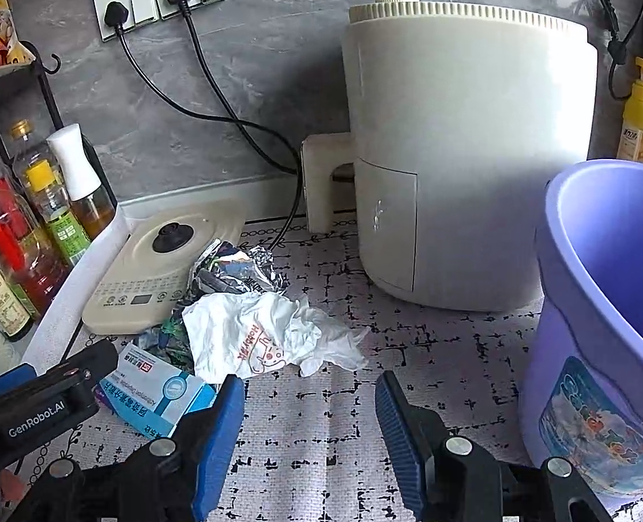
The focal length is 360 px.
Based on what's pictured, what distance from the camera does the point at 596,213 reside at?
178 millimetres

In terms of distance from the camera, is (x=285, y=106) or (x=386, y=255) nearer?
(x=386, y=255)

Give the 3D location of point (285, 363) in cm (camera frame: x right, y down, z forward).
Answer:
(-2.7, 7.8, 26.3)

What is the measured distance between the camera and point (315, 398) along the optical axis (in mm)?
258

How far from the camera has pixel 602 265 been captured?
19.8 cm

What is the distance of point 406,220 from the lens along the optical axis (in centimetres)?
26.2

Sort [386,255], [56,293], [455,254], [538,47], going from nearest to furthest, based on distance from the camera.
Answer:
[538,47] → [455,254] → [386,255] → [56,293]

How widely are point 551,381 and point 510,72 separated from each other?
178 millimetres

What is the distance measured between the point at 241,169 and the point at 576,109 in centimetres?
40.6

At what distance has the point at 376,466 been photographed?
20.9 centimetres

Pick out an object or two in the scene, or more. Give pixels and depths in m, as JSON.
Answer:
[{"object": "cream air fryer", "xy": [457, 153], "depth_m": 0.215}, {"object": "box", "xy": [161, 394], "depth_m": 0.245}, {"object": "wrappers", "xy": [233, 268], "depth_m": 0.318}, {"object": "bag", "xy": [262, 337], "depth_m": 0.265}]

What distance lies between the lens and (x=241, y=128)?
420 mm

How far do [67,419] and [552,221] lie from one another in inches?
8.87

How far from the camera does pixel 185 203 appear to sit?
48.6 centimetres

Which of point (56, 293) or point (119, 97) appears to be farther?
point (119, 97)

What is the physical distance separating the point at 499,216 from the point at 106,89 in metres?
0.493

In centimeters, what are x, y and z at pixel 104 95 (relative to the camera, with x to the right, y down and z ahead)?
(-29.8, -23.8, 38.9)

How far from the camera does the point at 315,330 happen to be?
265 millimetres
